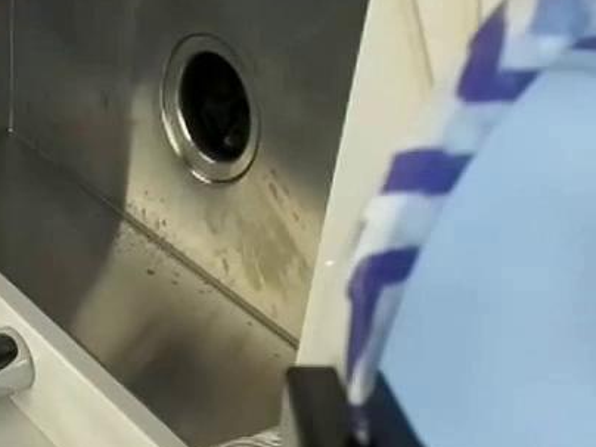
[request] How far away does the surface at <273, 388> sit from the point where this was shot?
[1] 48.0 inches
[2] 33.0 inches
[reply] [2]
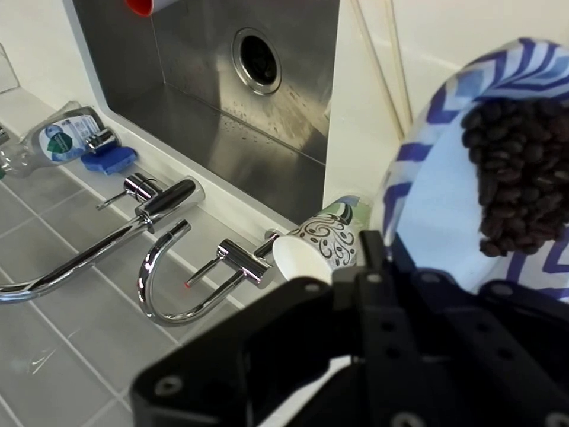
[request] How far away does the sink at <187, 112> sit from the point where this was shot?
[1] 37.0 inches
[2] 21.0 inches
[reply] [1]
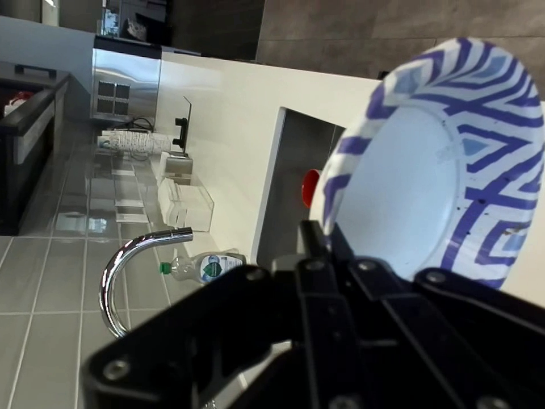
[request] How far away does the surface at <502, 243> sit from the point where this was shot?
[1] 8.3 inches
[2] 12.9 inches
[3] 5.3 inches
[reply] [1]
